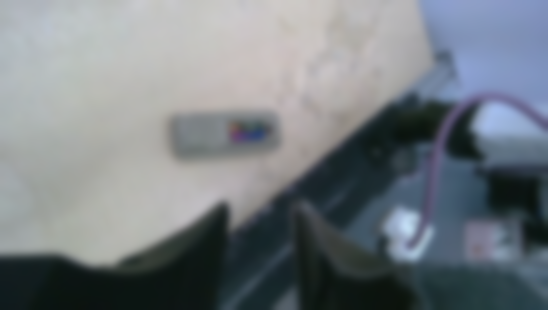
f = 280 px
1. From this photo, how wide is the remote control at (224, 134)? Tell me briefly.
Roughly 4.7 centimeters.
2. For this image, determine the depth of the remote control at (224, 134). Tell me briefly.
The depth is 30.3 centimeters.
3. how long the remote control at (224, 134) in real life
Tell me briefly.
About 12.9 centimeters.
